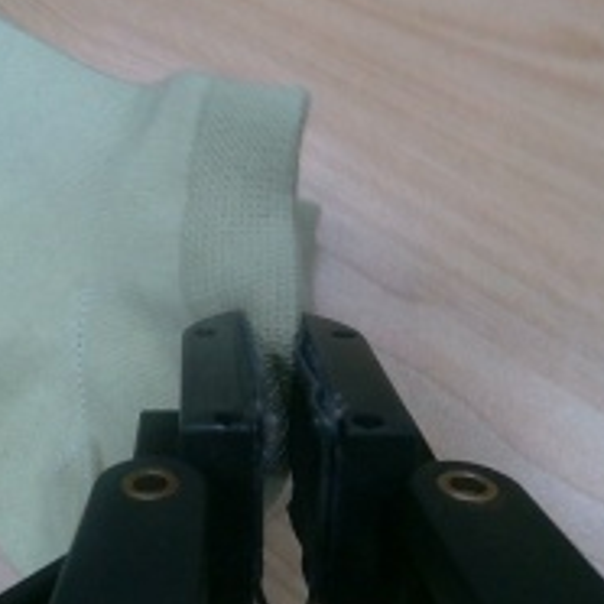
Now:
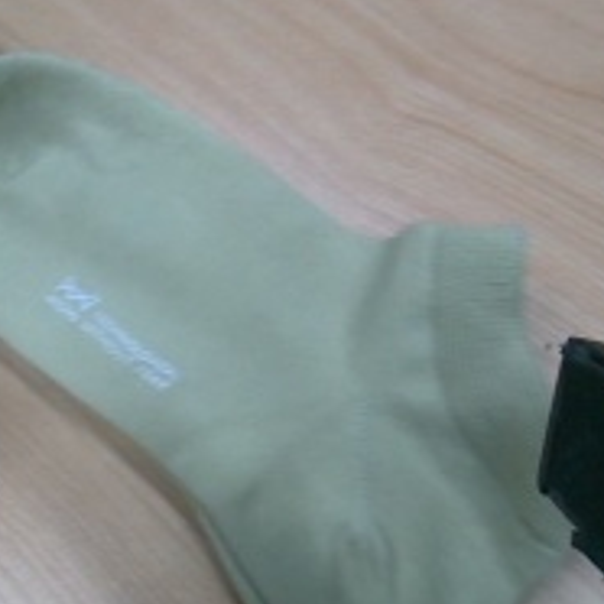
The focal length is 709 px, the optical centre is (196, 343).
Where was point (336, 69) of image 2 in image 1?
out of view
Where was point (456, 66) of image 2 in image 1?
out of view
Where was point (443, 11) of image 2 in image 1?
out of view
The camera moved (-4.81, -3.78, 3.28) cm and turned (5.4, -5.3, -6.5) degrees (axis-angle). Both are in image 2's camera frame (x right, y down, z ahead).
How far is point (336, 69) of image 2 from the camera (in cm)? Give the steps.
In image 1: out of view, so can't triangulate
Depth by eye: about 21.3 cm
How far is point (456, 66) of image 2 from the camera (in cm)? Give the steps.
In image 1: out of view, so can't triangulate
Depth by eye: about 20.8 cm
